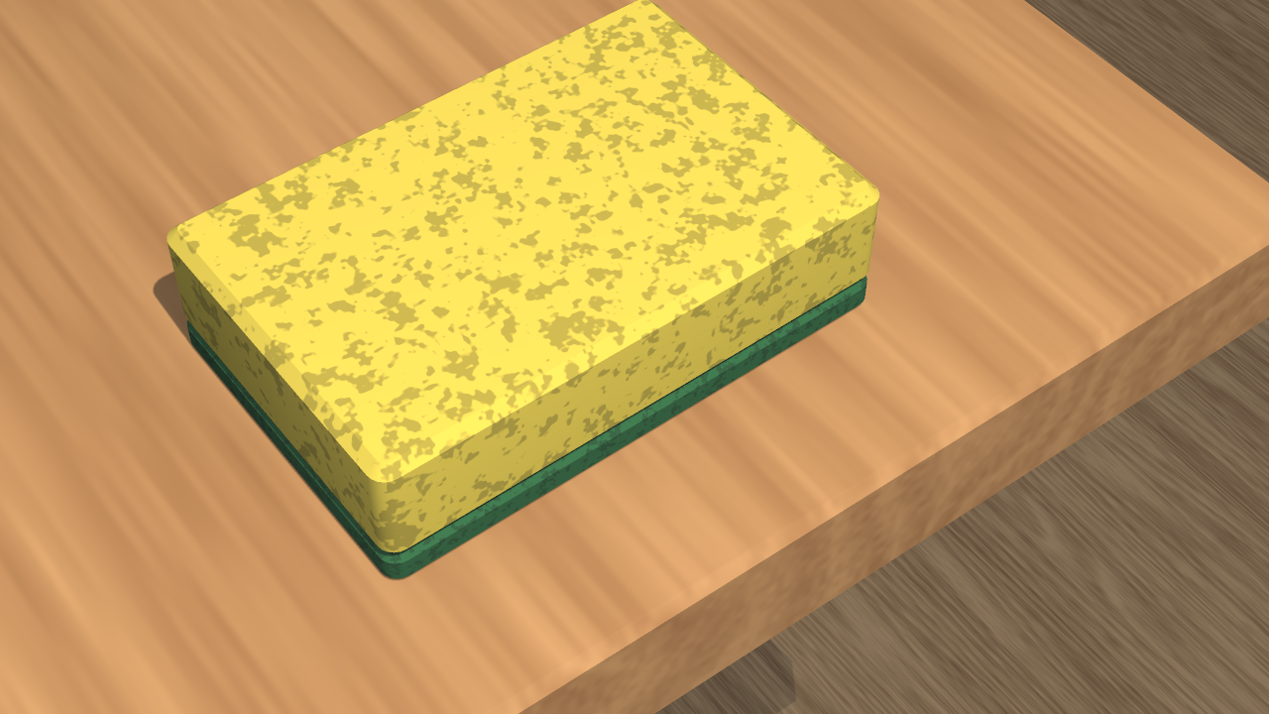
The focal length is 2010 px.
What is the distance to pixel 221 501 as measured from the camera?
32.3 cm

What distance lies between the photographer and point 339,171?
1.095ft

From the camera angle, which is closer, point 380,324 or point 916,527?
point 380,324

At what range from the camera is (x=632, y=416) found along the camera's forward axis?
32.8 cm

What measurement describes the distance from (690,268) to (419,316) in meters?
0.044

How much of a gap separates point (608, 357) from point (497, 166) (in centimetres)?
4.4

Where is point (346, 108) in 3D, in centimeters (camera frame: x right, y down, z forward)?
(-5.5, -4.8, 38.5)

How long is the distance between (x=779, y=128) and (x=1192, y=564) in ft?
3.439

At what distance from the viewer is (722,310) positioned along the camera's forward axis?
323mm

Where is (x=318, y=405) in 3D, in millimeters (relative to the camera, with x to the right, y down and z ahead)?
(-47, 7, 302)

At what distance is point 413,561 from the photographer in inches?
12.26

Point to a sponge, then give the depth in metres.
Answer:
(521, 278), 0.318 metres

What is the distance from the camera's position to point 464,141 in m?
0.339

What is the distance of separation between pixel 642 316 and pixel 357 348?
4.4cm

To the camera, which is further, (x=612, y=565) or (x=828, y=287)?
(x=828, y=287)

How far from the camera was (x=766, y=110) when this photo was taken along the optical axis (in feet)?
1.130

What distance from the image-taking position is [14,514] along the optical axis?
1.054ft

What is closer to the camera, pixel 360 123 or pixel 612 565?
pixel 612 565
